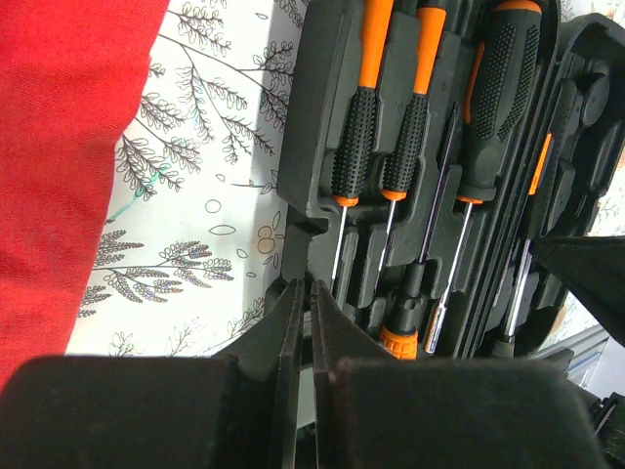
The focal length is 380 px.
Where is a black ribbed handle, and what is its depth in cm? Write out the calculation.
Position in the image: (350, 160)
Endpoints: (342, 196), (368, 88)
Size in the image = √((368 - 342)² + (196 - 88)²) = 111 px
True size ≈ 4.2 cm
Distance = focal length × true size / size in the image = 380 × 4.2 / 111 = 14.4 cm
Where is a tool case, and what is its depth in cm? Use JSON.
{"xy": [576, 107], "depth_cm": 25.7}
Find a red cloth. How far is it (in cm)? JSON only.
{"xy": [74, 56], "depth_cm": 9.4}
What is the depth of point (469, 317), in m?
0.249
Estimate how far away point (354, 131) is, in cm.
14.4
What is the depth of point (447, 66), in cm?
16.3
